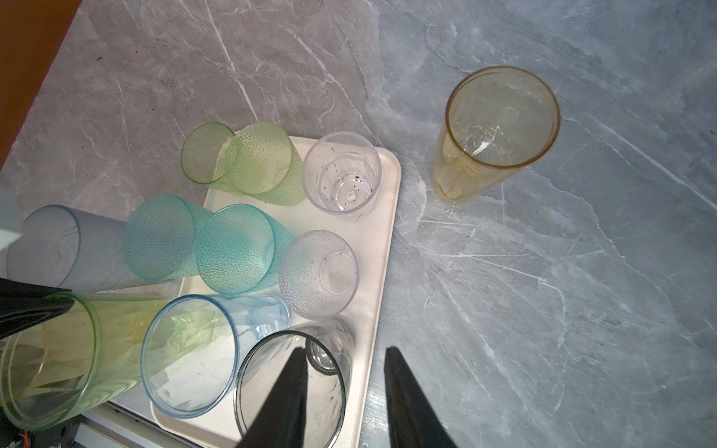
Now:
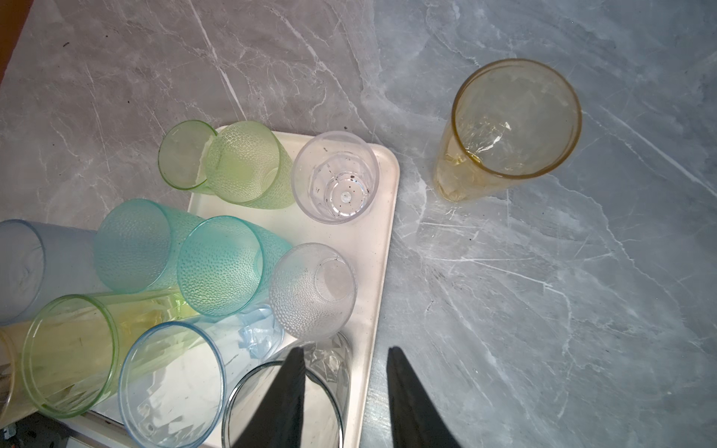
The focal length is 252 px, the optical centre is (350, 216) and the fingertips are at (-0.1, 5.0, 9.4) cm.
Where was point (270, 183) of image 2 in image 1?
[282, 178]
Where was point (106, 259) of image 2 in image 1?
[134, 247]
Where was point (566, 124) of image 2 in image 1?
[547, 122]
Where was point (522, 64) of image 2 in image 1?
[507, 70]
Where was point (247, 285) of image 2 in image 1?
[256, 275]
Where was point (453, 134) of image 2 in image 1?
[448, 132]
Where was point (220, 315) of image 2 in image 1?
[233, 293]
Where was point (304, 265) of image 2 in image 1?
[311, 256]
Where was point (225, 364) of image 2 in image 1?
[238, 334]
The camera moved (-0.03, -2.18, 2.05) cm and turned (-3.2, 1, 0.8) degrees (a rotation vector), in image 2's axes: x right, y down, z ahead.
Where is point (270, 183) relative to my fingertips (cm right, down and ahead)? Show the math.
Match in image 1: (282, 178)
Lens distortion: small
With the camera's turn undone = (282, 178) rotated by (3.2, -1, -0.8) degrees = (276, 164)
Parallax in y = 164 - 183 = -19 px
Pixels from centre = 164 - 216 = -52 px
Depth = (focal length * move down - pixels from centre * move ahead) / parallax = (252 * (-2.18) - (-52) * 2.05) / (-19) = (-549.36 - (-106.6)) / (-19) = -442.76 / (-19) = 23.3 cm
Right of the camera ~ -7.3 cm
Down from the camera ~ -2.9 cm
Offset = (right, down, depth) - fingertips = (-7.3, -2.9, 23.3) - (-0.1, 5.0, 9.4) = (-7.2, -7.9, 13.9) cm
If I closed now, would that point be between the fingertips? no
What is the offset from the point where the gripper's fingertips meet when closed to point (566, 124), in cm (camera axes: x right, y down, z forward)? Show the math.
Match in image 1: (547, 122)
Lens distortion: small
With the camera's turn undone = (547, 122) rotated by (3.2, -1, -0.8) degrees = (543, 104)
Parallax in x = 543 - 566 = -23 px
Pixels from centre = 543 - 350 = 193 px
Depth = (focal length * move right - pixels from centre * move ahead) / parallax = (252 * (-0.03) - 193 * 2.05) / (-23) = (-7.56 - 395.65) / (-23) = -403.21 / (-23) = 17.5 cm
Right of the camera ~ 15.1 cm
Down from the camera ~ -6.0 cm
Offset = (right, down, depth) - fingertips = (15.1, -6.0, 17.5) - (-0.1, 5.0, 9.4) = (15.2, -11.0, 8.1) cm
If I closed now, would that point be between the fingertips? no
